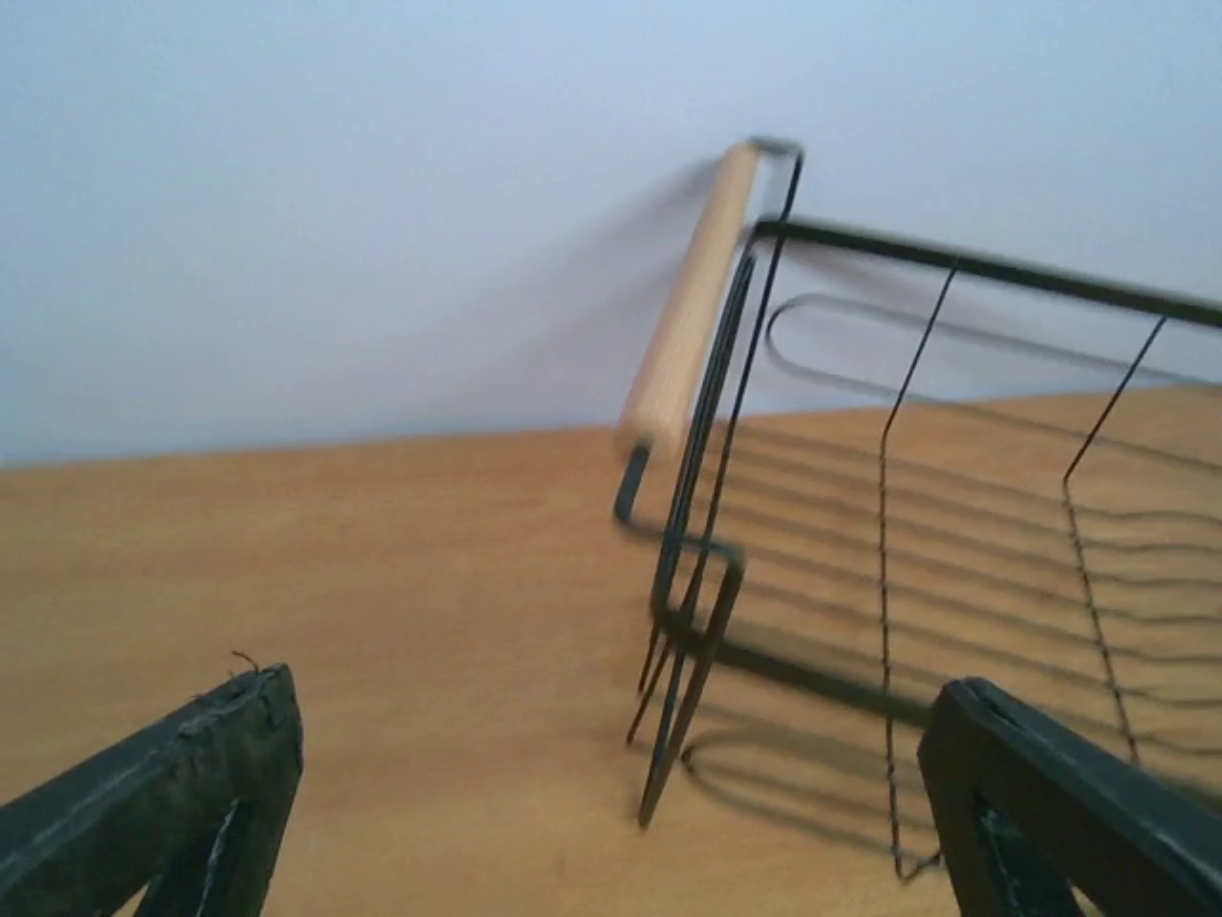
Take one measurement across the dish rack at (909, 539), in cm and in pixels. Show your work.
True size ~ 32.5 cm
Edge pixels: (918, 243), (918, 874)
Size in pixels = 874 - 243 = 631 px
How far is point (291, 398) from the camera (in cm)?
46.0
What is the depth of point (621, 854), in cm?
30.8
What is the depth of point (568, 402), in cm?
50.6
